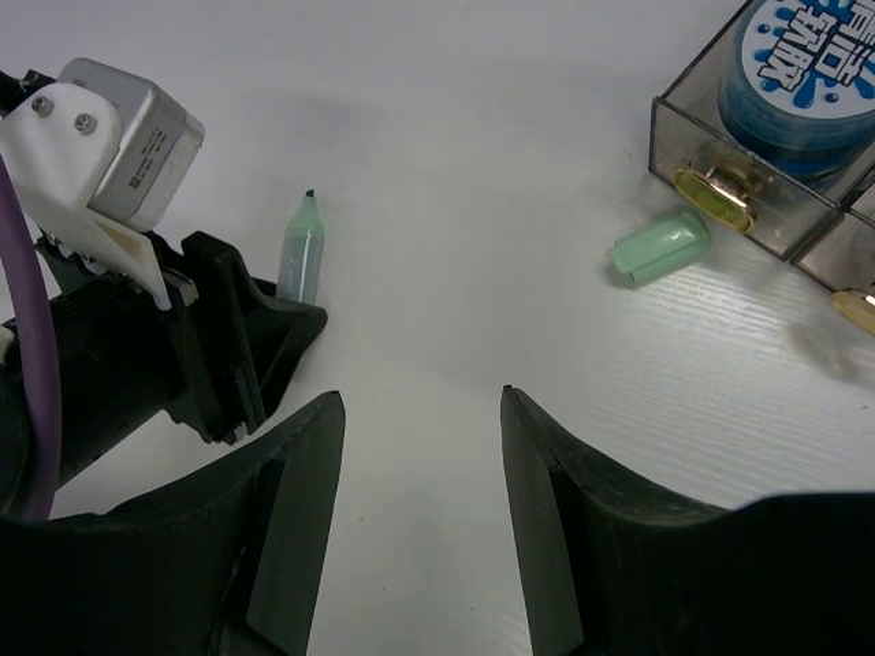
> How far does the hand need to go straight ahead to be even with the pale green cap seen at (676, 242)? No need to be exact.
11 centimeters from the fingertips.
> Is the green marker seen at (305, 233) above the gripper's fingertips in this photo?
Yes.
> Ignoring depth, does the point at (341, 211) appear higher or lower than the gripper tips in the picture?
The point at (341, 211) is higher in the picture.
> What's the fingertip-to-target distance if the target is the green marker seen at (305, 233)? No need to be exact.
Roughly 20 centimeters.
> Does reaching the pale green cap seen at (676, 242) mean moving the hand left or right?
For the pale green cap seen at (676, 242), it's right.
